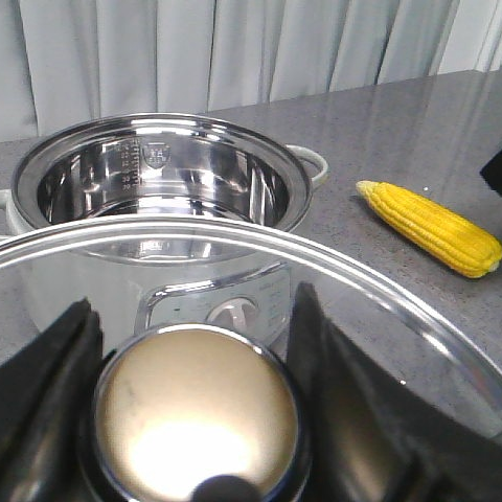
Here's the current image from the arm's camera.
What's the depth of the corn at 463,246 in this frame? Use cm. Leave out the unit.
52.0

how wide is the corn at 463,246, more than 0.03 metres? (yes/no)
yes

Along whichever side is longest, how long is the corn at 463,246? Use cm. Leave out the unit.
18.2

